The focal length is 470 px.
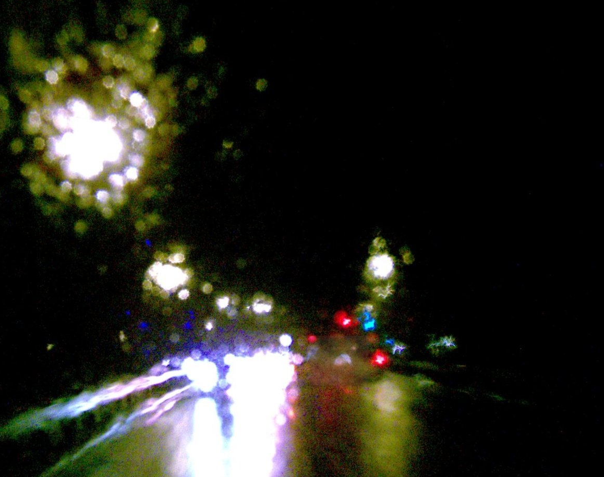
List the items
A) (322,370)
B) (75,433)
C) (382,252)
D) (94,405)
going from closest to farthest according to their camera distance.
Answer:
(75,433)
(94,405)
(322,370)
(382,252)

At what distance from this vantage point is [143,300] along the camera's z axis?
2683 inches

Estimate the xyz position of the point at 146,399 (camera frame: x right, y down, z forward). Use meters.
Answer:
(-5.11, 5.25, 14.87)

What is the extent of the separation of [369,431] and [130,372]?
16769mm

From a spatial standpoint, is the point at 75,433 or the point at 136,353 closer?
the point at 75,433

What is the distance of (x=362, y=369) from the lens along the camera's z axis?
23013mm

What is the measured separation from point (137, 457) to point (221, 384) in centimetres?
961

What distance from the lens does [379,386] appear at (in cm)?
2287

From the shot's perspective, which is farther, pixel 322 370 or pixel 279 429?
pixel 322 370

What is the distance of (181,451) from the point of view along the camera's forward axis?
727cm

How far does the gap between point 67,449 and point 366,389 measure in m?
17.7

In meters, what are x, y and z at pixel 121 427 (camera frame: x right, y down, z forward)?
(-3.78, 3.95, 9.21)

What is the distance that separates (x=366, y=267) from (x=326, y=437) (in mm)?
53281

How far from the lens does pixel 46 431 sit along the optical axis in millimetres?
6288

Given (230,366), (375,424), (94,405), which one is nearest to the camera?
(94,405)

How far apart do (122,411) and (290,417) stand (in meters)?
4.89

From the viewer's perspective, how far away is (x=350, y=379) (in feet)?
75.7

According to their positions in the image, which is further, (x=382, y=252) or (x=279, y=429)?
(x=382, y=252)

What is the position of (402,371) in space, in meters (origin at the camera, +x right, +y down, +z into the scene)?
(5.69, 7.37, 27.39)

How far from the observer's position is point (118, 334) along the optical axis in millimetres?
27269

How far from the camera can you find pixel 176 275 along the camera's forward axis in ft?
133

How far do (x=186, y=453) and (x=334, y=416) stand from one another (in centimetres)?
485

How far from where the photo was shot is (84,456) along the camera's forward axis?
6541 mm
